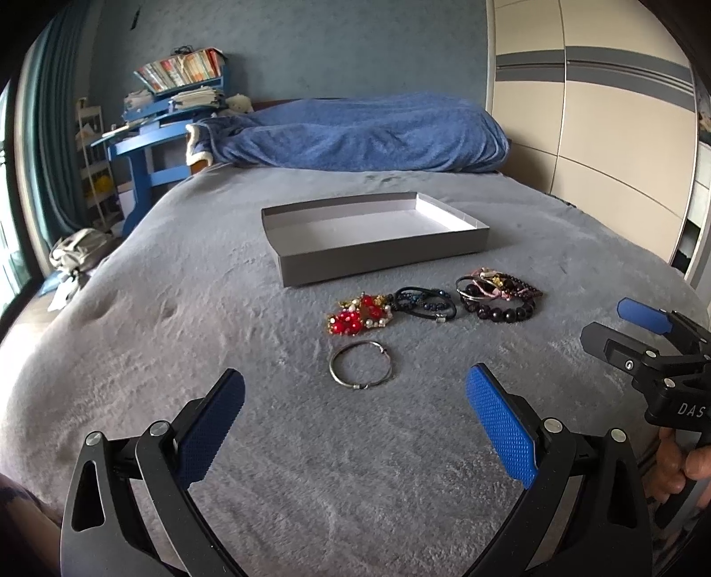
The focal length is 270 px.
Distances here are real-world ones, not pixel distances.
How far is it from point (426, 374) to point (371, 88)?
77.02 inches

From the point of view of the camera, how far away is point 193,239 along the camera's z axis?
385 mm

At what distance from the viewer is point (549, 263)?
352mm

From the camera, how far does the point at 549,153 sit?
1.212 metres

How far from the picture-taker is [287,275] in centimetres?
26.8

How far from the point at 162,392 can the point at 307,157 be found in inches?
39.97

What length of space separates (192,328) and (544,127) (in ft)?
6.441

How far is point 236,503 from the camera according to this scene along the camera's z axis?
105mm

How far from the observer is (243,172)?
2.909ft

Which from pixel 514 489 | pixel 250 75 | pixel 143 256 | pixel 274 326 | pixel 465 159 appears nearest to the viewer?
pixel 514 489

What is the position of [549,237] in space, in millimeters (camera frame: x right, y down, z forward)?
(398, -116, 452)

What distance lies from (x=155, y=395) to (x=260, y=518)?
0.123m

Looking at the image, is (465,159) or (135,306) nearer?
(135,306)

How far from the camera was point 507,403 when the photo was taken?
76 mm

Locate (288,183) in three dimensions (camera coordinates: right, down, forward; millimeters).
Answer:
(-188, -310, 708)

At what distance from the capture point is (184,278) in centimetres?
29.4

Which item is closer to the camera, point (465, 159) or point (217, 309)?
point (217, 309)
